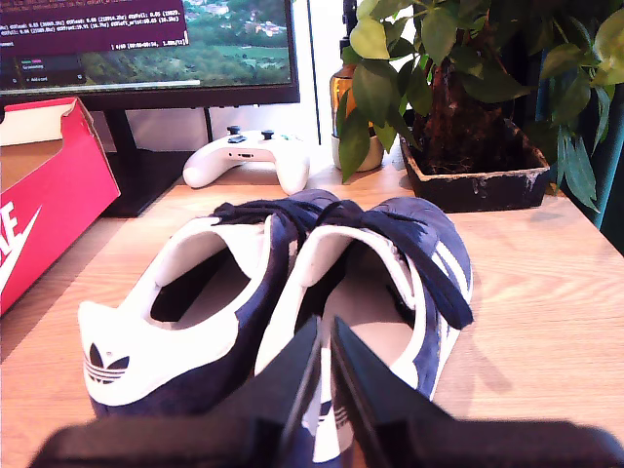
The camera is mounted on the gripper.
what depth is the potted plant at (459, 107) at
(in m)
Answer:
0.456
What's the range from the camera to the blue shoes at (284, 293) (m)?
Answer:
0.235
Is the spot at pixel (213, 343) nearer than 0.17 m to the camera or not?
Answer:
No.
